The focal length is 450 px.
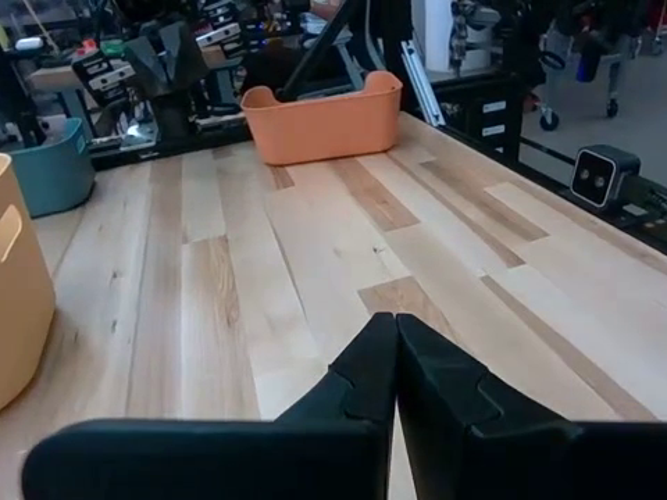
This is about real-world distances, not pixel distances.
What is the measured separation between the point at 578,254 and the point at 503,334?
97mm

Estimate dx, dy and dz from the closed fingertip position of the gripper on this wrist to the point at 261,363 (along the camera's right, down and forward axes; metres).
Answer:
(-0.057, 0.046, 0.156)

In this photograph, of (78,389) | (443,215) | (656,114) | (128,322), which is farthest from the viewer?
(656,114)

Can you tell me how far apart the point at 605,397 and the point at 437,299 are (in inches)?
4.24

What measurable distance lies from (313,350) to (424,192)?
192 mm

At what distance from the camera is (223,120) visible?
582mm

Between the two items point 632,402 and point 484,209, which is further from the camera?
point 484,209

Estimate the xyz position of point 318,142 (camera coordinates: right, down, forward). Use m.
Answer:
(-0.015, -0.112, 0.470)

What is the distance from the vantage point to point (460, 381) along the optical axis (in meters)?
0.07

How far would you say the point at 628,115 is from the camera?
83.48 inches

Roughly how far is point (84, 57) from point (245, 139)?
19.2 cm

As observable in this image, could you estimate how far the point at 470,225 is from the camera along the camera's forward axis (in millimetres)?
348

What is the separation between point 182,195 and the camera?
1.466ft

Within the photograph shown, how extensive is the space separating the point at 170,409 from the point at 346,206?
21.7 centimetres

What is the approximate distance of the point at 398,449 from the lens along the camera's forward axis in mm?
211

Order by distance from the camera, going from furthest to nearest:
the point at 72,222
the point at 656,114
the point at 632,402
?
the point at 656,114, the point at 72,222, the point at 632,402

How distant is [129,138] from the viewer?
571 mm

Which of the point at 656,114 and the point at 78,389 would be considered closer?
the point at 78,389

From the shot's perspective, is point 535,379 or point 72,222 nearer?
point 535,379

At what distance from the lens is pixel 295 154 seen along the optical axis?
0.47 m

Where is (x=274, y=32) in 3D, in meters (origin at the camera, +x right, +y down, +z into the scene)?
(-0.085, -0.317, 0.661)

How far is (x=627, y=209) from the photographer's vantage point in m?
0.36

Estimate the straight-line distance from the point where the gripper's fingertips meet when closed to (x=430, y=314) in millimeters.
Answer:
177

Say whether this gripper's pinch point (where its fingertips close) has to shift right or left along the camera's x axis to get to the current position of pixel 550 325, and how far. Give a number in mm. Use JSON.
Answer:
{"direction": "right", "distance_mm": 114}

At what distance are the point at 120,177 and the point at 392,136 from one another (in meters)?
0.30

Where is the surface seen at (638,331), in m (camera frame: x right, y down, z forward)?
(0.174, 0.046, 0.247)

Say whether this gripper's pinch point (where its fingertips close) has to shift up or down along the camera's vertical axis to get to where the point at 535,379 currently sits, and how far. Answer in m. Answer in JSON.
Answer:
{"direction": "down", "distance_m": 0.048}
